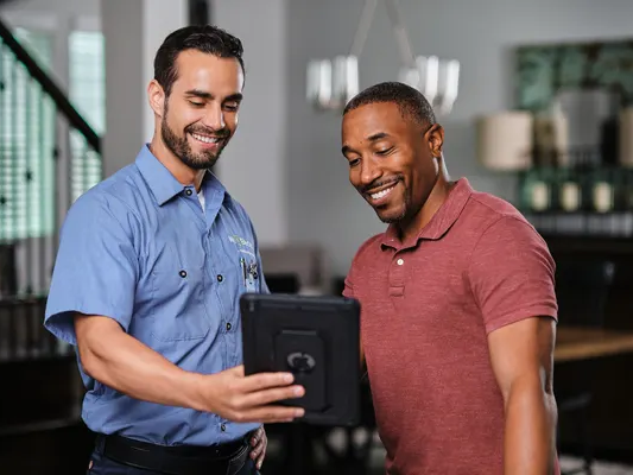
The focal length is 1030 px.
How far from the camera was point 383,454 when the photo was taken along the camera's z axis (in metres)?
6.06

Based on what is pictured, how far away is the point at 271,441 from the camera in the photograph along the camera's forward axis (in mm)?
6321

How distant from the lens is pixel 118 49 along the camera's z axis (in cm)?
431

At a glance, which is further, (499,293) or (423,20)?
(423,20)

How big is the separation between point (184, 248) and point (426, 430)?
0.61 metres

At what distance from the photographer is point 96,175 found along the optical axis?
562 centimetres

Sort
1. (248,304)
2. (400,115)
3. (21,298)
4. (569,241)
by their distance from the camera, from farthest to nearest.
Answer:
1. (569,241)
2. (21,298)
3. (400,115)
4. (248,304)

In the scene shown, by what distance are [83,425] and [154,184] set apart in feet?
8.69

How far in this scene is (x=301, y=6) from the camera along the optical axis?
27.2 ft

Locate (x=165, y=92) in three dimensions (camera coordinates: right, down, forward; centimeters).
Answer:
(-30, -29, 204)

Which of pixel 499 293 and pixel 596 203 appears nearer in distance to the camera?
pixel 499 293

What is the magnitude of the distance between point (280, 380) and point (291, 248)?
6.04 m

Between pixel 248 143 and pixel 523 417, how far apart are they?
6.63 m

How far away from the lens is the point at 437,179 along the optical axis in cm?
187

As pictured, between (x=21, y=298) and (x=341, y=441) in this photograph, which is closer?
(x=21, y=298)

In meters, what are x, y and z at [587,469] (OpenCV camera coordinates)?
(1.32, 1.13, 5.04)

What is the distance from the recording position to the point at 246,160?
26.4 feet

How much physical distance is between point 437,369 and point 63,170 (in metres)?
7.14

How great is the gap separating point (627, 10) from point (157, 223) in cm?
587

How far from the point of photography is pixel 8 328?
4859mm

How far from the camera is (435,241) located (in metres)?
1.79

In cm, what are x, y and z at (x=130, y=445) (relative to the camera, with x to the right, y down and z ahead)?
(-36, 41, 201)

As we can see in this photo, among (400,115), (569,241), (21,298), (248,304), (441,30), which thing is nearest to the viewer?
(248,304)
